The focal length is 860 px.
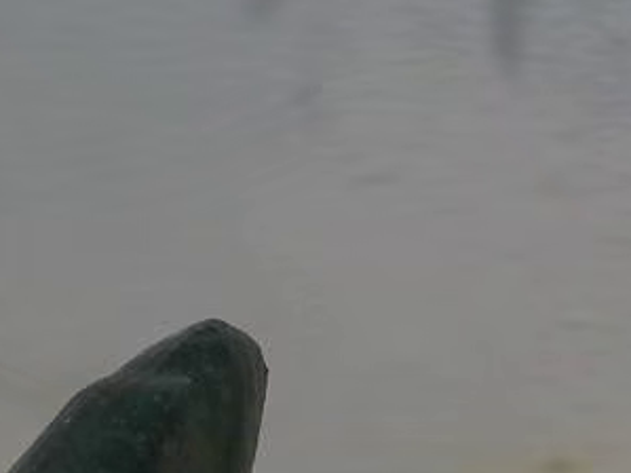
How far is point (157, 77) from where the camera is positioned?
0.263 meters

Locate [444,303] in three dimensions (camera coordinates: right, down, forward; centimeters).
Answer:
(3.9, 2.0, 25.6)

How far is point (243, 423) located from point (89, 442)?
0.080ft

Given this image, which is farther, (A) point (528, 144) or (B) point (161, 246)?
(B) point (161, 246)

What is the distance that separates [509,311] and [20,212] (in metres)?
0.172

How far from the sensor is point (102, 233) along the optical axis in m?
0.301

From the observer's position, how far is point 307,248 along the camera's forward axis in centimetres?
26.8

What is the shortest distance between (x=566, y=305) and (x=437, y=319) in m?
0.041

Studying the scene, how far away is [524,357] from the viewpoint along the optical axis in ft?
0.830

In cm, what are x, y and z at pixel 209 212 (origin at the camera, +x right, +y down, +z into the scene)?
(-3.2, -0.7, 27.8)

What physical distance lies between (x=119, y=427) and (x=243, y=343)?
29 millimetres

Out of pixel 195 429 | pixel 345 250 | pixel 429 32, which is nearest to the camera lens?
pixel 195 429

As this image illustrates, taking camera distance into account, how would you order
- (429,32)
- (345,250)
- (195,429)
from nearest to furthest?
(195,429), (429,32), (345,250)

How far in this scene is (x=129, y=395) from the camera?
7.8 cm

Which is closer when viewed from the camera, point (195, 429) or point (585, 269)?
point (195, 429)

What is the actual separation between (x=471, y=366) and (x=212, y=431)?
190mm

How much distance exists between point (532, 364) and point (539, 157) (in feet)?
0.221

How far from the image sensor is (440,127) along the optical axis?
232 mm

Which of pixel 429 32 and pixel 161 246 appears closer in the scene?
pixel 429 32

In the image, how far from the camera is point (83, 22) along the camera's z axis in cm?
26.5

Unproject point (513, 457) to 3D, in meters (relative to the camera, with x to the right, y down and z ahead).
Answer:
(0.065, 0.073, 0.271)

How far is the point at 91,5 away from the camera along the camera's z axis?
0.856ft

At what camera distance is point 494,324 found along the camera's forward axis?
9.93 inches
